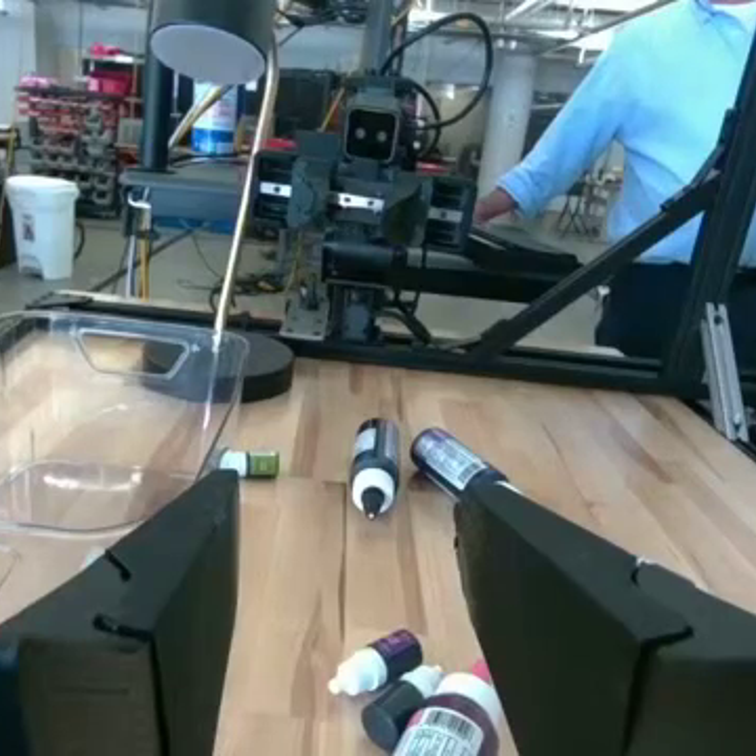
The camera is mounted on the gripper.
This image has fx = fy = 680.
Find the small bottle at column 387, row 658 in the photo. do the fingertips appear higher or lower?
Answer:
In the photo, the fingertips appear higher than the small bottle at column 387, row 658.
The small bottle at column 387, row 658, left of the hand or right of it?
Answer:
In the photo, the small bottle at column 387, row 658 is found to the right of the gripper.
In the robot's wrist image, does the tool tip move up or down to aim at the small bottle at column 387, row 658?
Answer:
In image space, the end effector points at the small bottle at column 387, row 658 after moving down.
